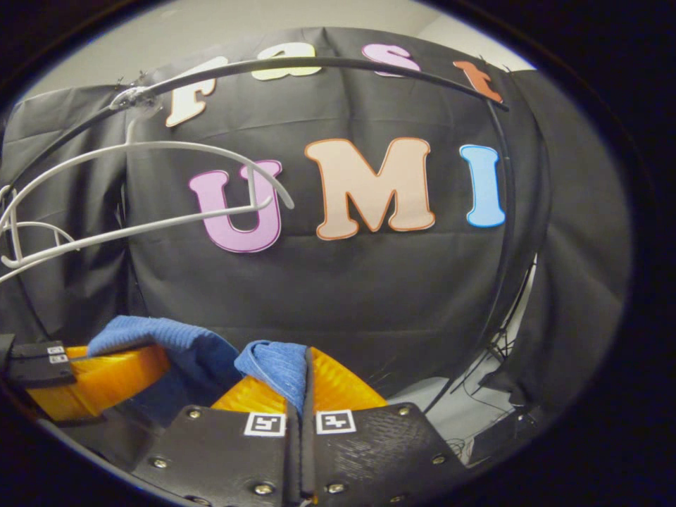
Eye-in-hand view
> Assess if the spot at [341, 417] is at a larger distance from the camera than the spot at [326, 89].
nope
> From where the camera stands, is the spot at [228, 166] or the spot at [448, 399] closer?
the spot at [228, 166]
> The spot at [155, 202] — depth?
0.567 metres
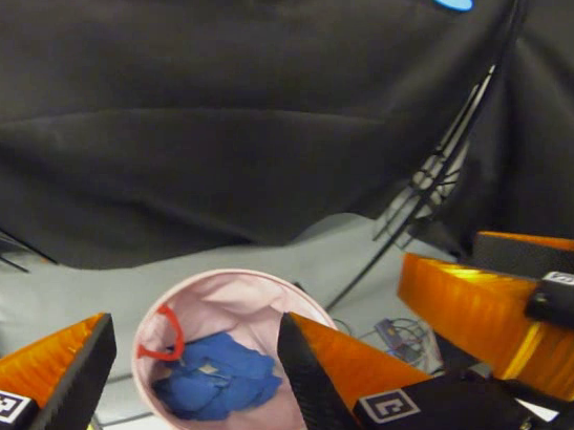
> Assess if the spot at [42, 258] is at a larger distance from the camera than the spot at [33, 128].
yep
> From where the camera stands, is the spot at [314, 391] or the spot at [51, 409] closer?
the spot at [51, 409]
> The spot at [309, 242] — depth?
1.298 metres
